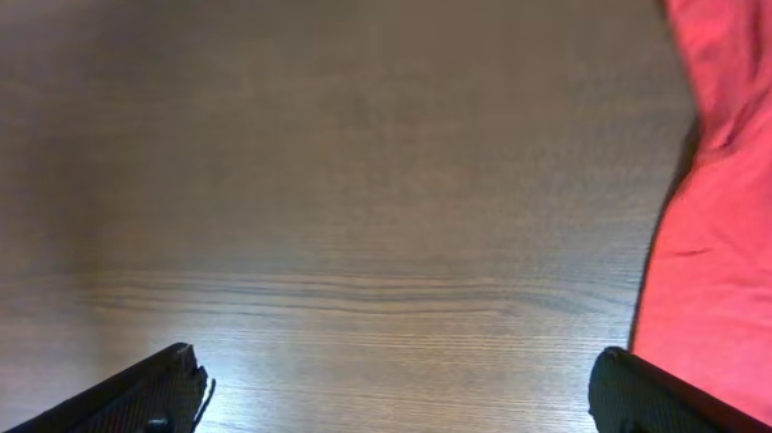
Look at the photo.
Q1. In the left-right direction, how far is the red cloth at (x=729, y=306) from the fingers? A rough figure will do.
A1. Right by 21 cm.

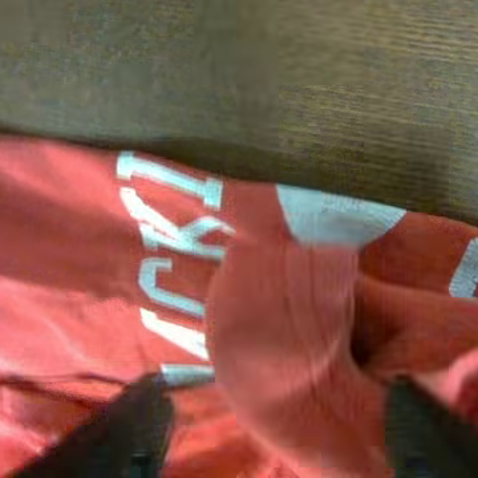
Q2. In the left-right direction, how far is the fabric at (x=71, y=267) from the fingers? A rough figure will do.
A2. Left by 7 cm.

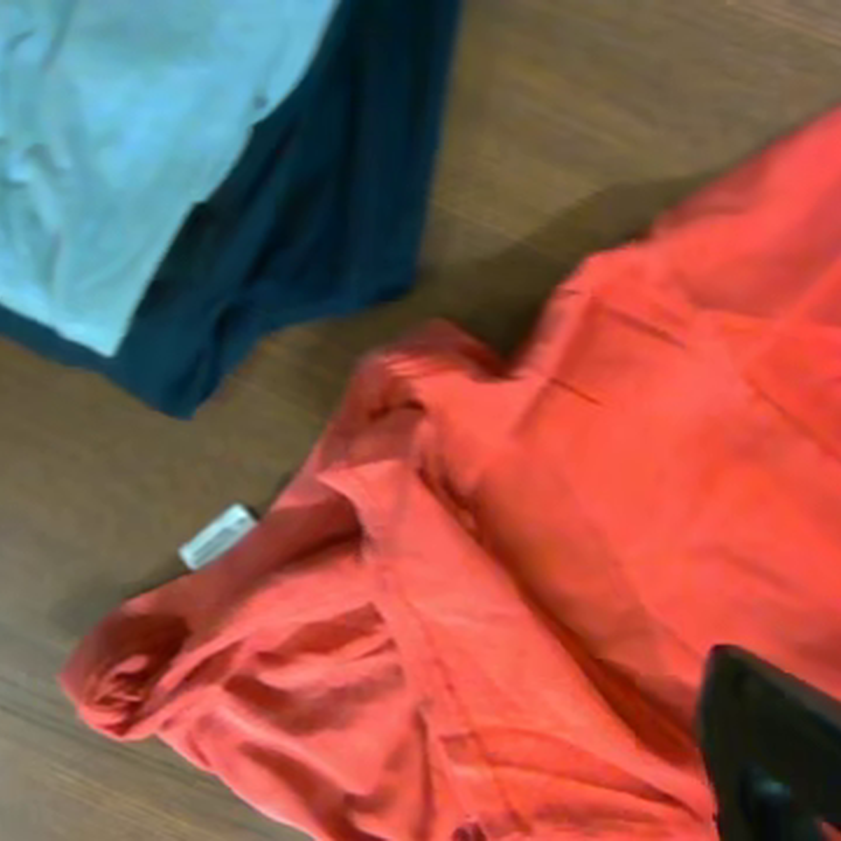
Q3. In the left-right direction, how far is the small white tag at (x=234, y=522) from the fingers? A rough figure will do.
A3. Left by 4 cm.

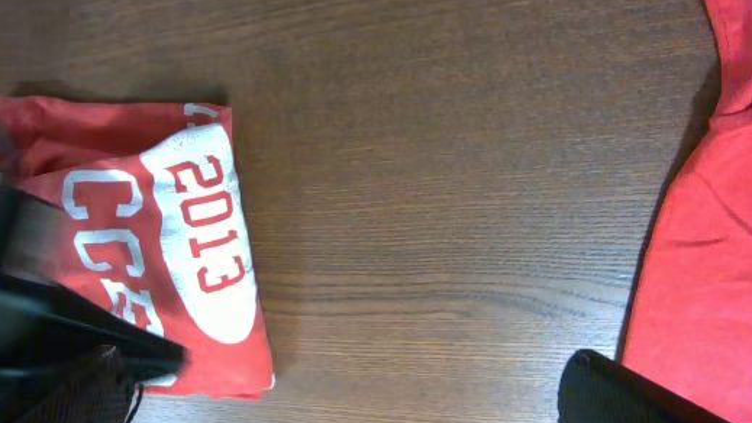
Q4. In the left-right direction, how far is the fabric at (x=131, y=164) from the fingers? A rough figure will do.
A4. Left by 12 cm.

